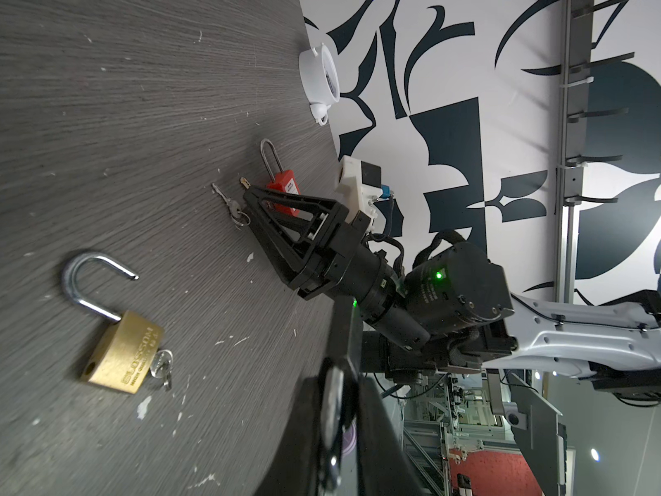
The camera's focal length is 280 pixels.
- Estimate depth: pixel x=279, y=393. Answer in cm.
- 29.9 cm from the camera.
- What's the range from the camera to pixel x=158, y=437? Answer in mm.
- Around 176 mm.
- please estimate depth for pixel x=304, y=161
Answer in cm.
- I'd say 42.5 cm.
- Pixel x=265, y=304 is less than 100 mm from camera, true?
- No.
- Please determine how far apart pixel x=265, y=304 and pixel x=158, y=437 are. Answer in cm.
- roughly 13.3 cm
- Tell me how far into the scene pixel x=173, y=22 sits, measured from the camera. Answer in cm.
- About 21.5 cm.
